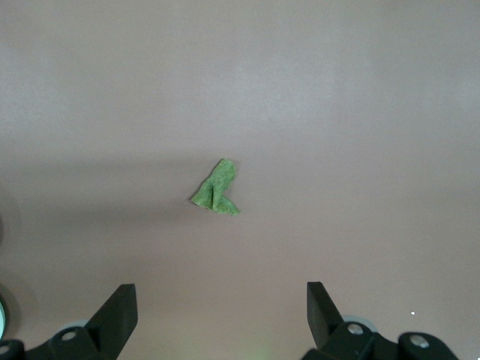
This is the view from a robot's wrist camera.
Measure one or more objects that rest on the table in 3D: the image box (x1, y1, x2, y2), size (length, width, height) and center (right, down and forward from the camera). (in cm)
1. green cloth: [191, 159, 239, 216], [10.7, 9.2, 2.0], [-3.0, 2.0, 58.7] cm

